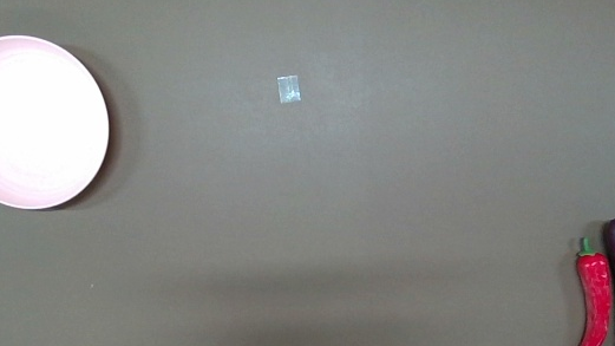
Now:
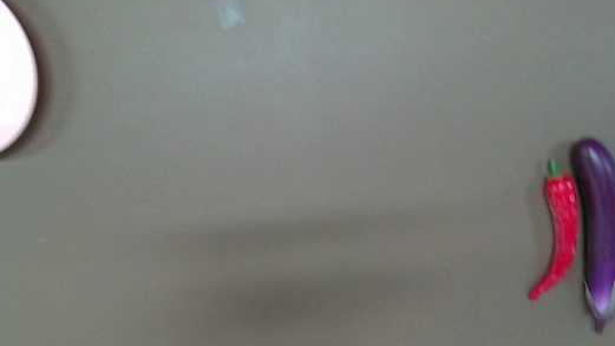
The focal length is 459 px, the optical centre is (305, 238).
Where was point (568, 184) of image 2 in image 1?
[600, 262]
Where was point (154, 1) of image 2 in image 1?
[221, 77]
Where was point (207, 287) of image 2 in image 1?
[245, 341]
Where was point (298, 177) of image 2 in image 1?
[340, 241]
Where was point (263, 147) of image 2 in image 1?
[310, 211]
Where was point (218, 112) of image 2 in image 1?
[271, 177]
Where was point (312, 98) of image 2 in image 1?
[358, 169]
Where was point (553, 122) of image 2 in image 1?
[585, 202]
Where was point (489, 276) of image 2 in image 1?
out of view
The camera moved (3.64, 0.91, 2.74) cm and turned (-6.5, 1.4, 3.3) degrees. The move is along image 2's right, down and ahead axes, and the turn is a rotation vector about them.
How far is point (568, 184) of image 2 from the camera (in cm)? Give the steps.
Match in image 1: (600, 262)
Lens distortion: small
With the camera's turn undone = (600, 262) rotated by (6.5, -1.4, -3.3) degrees = (585, 193)
Parallax in x = 585 - 568 = 17 px
Pixels from centre = 585 - 305 = 280 px
Depth = (focal length * move right - pixels from centre * move ahead) / parallax = (459 * 3.64 - 280 * 2.74) / 17 = (1670.76 - 767.2) / 17 = 903.56 / 17 = 53.2 cm
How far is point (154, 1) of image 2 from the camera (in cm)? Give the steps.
Match in image 1: (221, 77)
Lens distortion: small
With the camera's turn undone = (221, 77) rotated by (6.5, -1.4, -3.3) degrees = (194, 21)
Parallax in x = 194 - 154 = 40 px
Pixels from centre = 194 - 305 = -111 px
Depth = (focal length * move right - pixels from centre * move ahead) / parallax = (459 * 3.64 - (-111) * 2.74) / 40 = (1670.76 - (-304.14)) / 40 = 1974.9 / 40 = 49.4 cm
